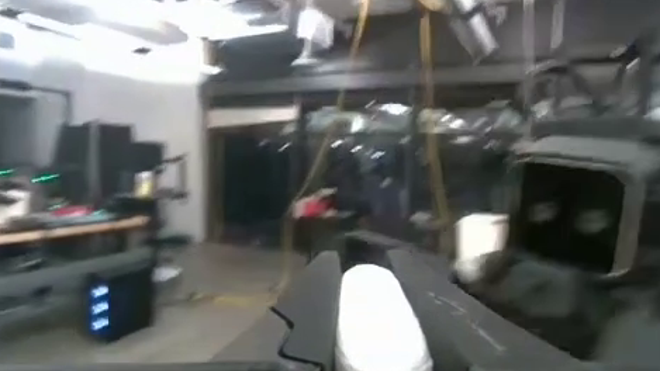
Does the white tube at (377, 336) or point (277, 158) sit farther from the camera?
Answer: point (277, 158)
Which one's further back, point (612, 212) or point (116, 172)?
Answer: point (116, 172)
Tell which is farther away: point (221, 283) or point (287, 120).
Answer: point (287, 120)
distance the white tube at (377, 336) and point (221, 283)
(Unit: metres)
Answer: 4.82 m
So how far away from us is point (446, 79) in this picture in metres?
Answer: 4.77 m
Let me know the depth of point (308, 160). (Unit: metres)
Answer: 5.30 m
